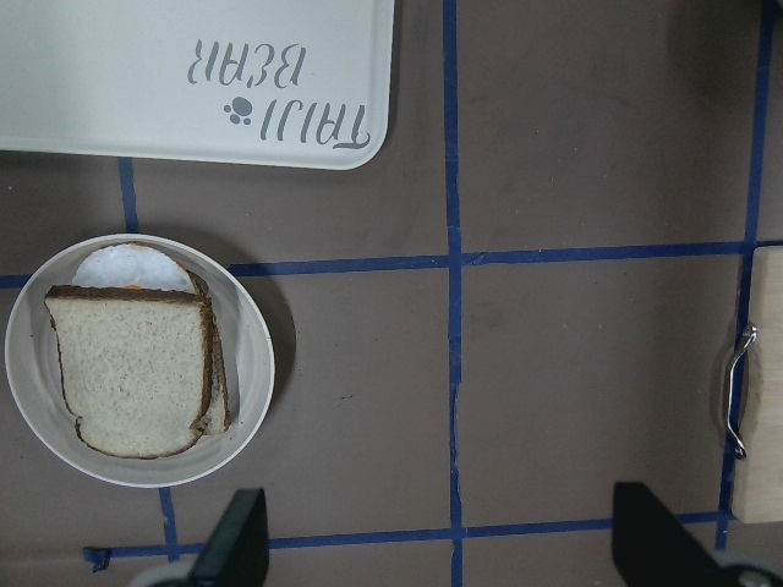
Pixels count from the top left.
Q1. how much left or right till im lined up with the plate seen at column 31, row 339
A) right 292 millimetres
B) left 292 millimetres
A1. B

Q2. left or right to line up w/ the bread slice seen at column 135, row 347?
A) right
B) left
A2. B

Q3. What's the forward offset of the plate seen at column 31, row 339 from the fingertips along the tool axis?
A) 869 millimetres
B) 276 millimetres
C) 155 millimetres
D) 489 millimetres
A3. B

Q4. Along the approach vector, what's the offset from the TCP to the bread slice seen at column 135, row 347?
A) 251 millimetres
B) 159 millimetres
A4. A

